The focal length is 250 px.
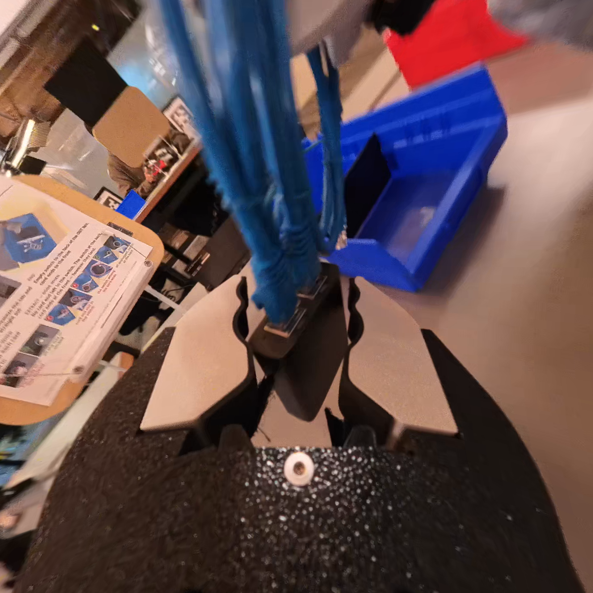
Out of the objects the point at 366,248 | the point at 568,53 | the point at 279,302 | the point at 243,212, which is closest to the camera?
the point at 243,212

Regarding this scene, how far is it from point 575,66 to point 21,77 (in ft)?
14.757

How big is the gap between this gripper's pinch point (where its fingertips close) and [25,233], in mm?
471

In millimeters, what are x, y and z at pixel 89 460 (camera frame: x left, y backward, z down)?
(45, -54, 35)

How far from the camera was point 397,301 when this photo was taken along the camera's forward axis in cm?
28.3

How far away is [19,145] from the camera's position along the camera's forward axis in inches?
44.87

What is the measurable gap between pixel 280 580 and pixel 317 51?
0.156 m

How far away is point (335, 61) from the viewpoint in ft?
0.360

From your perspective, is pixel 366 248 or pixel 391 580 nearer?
pixel 391 580

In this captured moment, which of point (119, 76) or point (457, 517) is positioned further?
point (119, 76)

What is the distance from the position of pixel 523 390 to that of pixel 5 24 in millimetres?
4354

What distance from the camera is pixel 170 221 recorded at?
175.9 centimetres

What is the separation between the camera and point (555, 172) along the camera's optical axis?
0.247m

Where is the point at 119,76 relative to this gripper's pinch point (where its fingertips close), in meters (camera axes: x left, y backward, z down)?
(0.857, -1.059, -1.053)

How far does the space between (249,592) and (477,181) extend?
339 millimetres

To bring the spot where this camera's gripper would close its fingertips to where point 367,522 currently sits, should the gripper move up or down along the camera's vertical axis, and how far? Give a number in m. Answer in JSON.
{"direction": "down", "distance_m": 0.048}

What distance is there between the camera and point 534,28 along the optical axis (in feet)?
0.562

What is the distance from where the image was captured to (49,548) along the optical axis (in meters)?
0.043

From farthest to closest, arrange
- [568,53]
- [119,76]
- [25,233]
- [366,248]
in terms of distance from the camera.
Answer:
[119,76] → [25,233] → [568,53] → [366,248]

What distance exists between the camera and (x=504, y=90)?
0.347 m

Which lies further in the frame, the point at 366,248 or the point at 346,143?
the point at 346,143

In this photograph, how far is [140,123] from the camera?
1.338 meters

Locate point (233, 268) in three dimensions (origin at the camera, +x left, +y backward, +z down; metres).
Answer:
(0.167, -0.662, -0.074)

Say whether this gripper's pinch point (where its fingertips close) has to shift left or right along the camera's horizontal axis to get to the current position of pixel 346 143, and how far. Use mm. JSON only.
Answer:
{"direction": "right", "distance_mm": 79}

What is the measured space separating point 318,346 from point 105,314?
1.374ft

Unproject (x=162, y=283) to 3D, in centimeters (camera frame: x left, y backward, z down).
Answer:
(108.6, -201.8, -10.1)

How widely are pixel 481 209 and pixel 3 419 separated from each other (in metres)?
0.617
